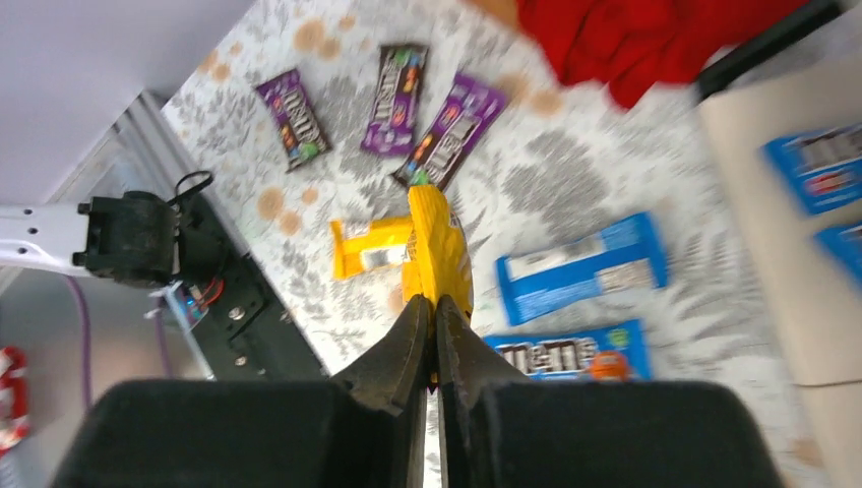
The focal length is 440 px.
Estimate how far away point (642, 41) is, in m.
0.356
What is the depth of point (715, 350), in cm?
34.6
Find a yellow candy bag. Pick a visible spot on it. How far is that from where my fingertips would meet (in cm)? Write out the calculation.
Where the fingertips would meet: at (432, 303), depth ≈ 14.9 cm
Yellow candy bag: at (369, 243), depth ≈ 43.8 cm
Ahead = object depth - fingertip depth = 43.8 - 14.9 = 28.9 cm
Right of the fingertips ≈ -6.5 cm
Down from the fingertips ≈ -2.4 cm
Distance = √(ahead² + right² + down²) = √(28.9² + (-6.5)² + (-2.4)²) = 29.7 cm
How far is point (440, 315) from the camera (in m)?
0.119
